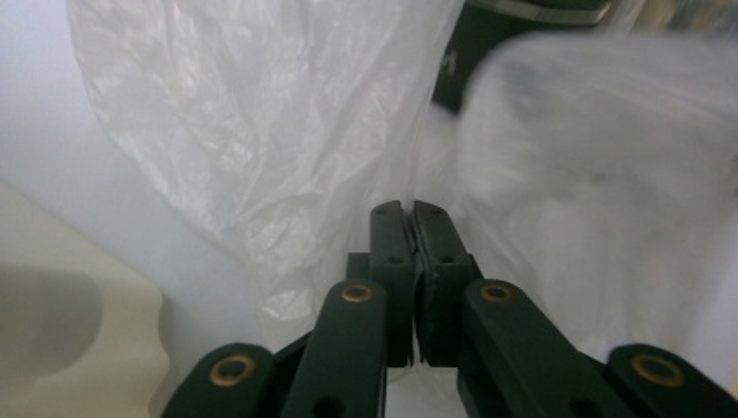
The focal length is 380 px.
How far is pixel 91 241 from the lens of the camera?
137mm

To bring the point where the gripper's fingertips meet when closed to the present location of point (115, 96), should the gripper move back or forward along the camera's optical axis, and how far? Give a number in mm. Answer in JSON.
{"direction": "forward", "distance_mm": 35}

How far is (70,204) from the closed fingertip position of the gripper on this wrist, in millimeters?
127

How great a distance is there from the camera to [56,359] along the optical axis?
0.208 ft

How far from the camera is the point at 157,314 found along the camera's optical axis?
0.401 feet

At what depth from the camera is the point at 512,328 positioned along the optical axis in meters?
0.060

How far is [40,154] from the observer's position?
148mm

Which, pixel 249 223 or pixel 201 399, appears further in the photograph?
pixel 249 223

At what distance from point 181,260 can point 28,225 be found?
0.188ft

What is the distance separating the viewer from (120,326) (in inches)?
3.95

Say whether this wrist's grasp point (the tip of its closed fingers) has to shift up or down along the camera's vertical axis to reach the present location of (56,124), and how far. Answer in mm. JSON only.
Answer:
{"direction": "up", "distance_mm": 42}

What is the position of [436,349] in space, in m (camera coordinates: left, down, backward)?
(-0.014, 0.028, -0.077)

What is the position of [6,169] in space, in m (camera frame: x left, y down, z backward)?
(0.142, -0.016, -0.147)

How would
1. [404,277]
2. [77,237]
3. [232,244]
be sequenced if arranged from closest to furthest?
[404,277], [232,244], [77,237]

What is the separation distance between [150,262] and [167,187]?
0.028 metres

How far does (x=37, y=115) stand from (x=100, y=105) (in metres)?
0.029

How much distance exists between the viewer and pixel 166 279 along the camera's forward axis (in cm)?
13.2

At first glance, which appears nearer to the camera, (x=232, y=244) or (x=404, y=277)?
(x=404, y=277)

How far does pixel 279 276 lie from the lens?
0.108 metres

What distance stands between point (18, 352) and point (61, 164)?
12.0 cm

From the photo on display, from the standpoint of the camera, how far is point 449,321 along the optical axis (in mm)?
76

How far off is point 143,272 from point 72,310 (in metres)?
0.071

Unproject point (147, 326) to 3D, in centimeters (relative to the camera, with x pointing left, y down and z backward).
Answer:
(6.7, 3.6, -11.4)

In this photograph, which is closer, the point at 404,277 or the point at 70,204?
the point at 404,277

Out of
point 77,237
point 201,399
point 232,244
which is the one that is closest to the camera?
point 201,399

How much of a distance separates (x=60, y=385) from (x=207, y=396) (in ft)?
0.138

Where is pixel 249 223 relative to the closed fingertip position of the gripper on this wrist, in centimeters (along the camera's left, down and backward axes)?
(4.6, -0.3, -0.2)
